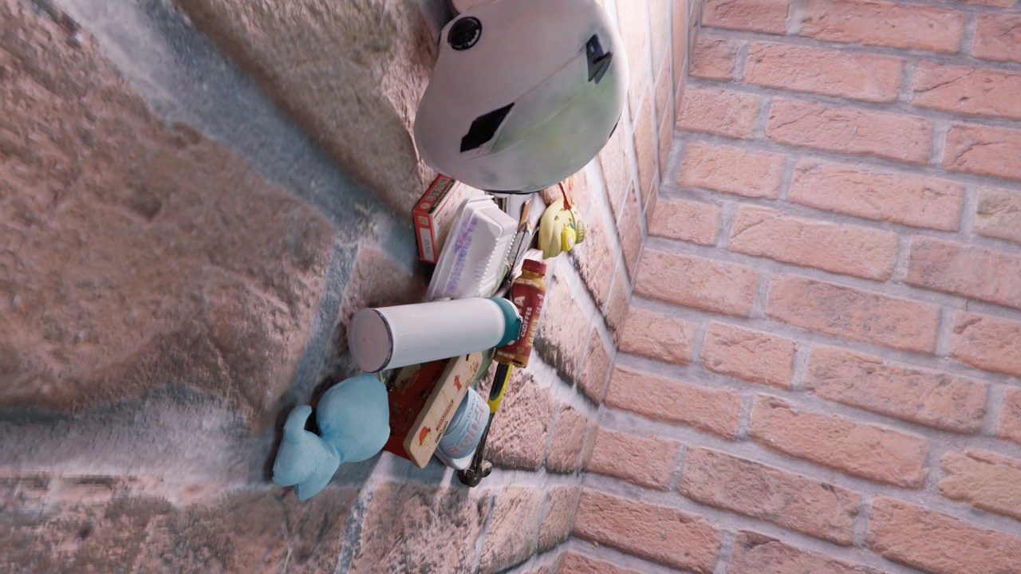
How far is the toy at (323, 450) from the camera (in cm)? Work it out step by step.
Edges: (272, 472), (388, 395)
True size across the line of sight ≈ 14.1 cm
Apparent size = √((388 − 272)² + (472 − 395)²) = 139 px
Focal length ≈ 730 px
Distance = focal length × true size / apparent size = 730 × 14.1 / 139 = 74.1 cm
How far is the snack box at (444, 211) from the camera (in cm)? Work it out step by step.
Edges: (471, 187), (420, 259)
True size across the line of sight ≈ 11.2 cm
Apparent size = √((471 − 420)² + (259 − 187)²) = 88 px
Distance = focal length × true size / apparent size = 730 × 11.2 / 88 = 92.9 cm
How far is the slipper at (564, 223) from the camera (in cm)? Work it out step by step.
Edges: (559, 196), (558, 254)
True size across the line of sight ≈ 11.3 cm
Apparent size = √((559 − 558)² + (254 − 196)²) = 58 px
Distance = focal length × true size / apparent size = 730 × 11.3 / 58 = 142.2 cm
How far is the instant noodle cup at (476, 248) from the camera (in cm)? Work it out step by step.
Edges: (490, 195), (453, 299)
True size across the line of sight ≈ 14.2 cm
Apparent size = √((490 − 453)² + (299 − 195)²) = 110 px
Distance = focal length × true size / apparent size = 730 × 14.2 / 110 = 94.2 cm
